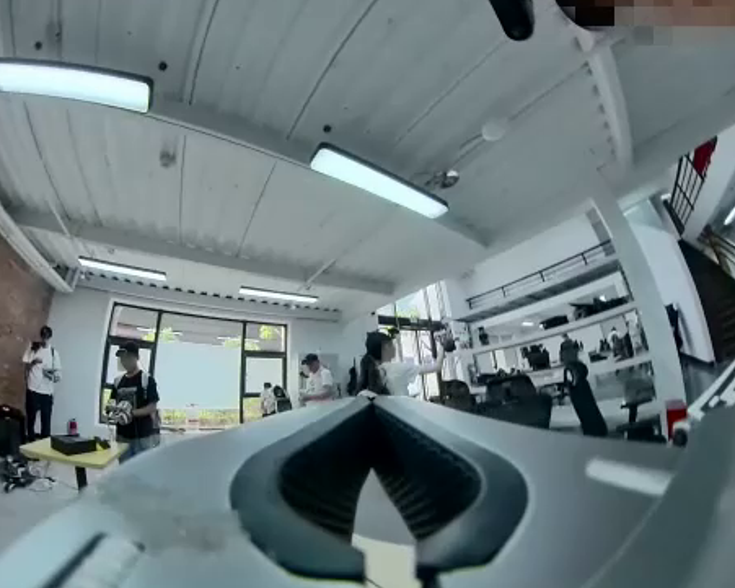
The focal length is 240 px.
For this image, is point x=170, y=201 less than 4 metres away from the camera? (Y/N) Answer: Y
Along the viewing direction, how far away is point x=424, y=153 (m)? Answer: around 1.62 metres
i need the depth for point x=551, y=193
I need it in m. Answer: around 2.10 metres
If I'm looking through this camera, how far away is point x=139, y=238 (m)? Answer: around 2.05 metres
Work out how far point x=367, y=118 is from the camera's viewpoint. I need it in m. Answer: around 1.32 metres
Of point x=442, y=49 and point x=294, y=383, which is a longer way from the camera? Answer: point x=294, y=383
